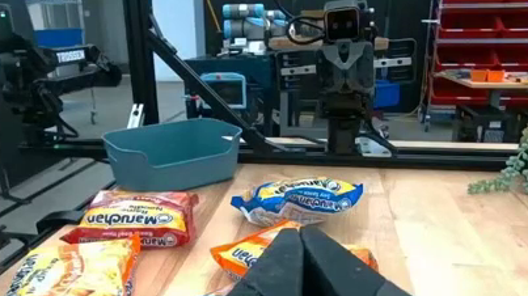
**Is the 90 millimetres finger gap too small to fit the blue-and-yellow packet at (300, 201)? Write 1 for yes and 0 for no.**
0

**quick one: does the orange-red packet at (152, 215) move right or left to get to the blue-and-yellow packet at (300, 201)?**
right

